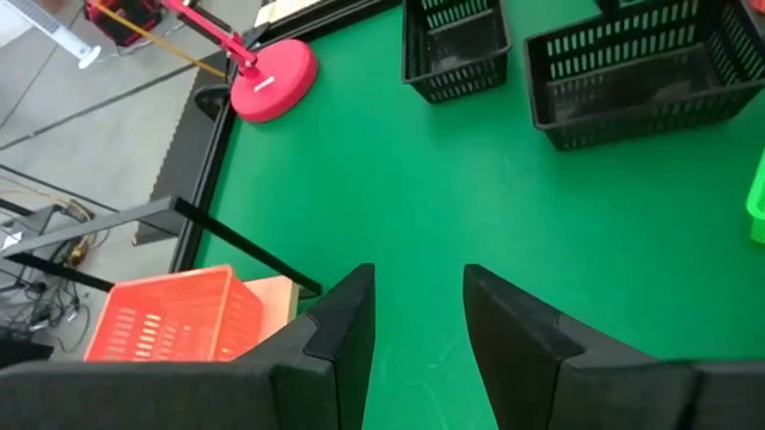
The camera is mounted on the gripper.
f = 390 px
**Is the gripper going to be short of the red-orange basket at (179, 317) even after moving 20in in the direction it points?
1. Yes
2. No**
2

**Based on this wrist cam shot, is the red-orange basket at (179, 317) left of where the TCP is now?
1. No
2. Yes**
2

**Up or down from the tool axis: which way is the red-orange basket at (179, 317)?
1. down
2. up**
1

